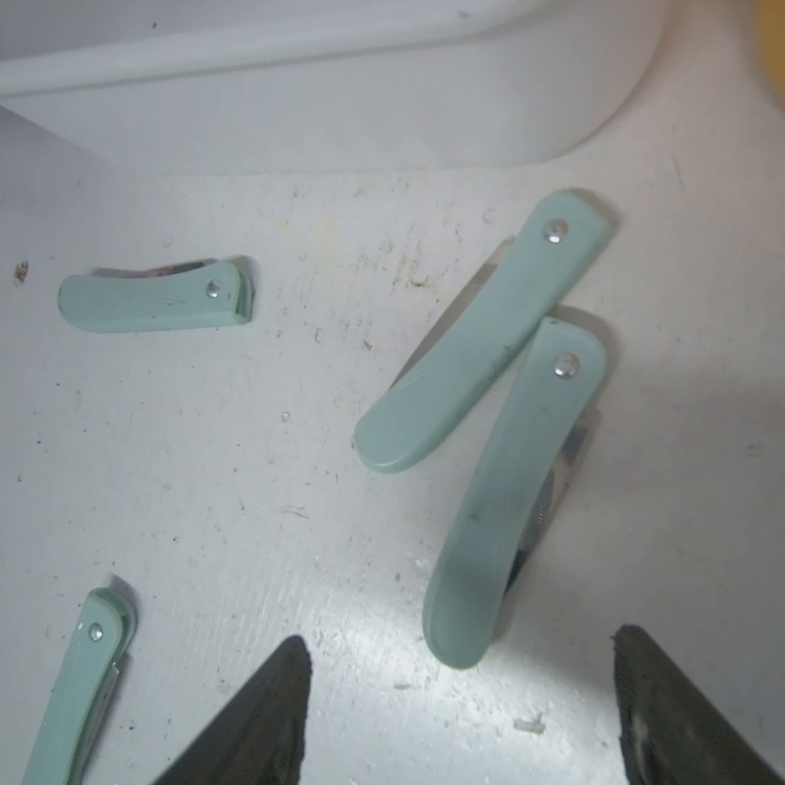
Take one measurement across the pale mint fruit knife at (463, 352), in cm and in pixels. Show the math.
Physical size ≈ 9.9 cm
Opposite edges: (369, 468), (587, 202)
Size in the image = √((587 - 369)² + (468 - 202)²) = 344 px
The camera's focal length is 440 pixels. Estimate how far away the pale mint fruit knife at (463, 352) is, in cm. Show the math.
Distance from the camera = focal length × physical size / size in the image = 440 × 9.9 / 344 = 12.7 cm
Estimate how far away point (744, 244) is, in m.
0.117
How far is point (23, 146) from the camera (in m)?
0.221
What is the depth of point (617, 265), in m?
0.127
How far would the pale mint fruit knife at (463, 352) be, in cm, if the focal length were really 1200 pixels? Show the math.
Distance from the camera = focal length × physical size / size in the image = 1200 × 9.9 / 344 = 34.5 cm
